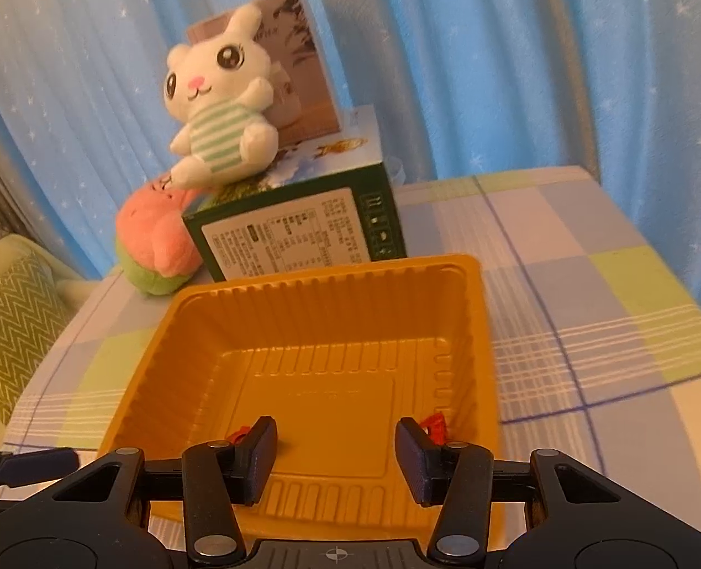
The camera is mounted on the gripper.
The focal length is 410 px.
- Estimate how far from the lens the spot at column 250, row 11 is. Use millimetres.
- 356 mm, roughly.
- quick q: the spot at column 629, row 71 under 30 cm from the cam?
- No
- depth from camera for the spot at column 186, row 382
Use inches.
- 13.3 in.
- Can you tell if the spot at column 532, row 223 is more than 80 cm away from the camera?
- No
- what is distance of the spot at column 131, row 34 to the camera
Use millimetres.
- That's 613 mm.
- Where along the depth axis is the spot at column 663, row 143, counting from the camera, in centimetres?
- About 50.3 cm from the camera.
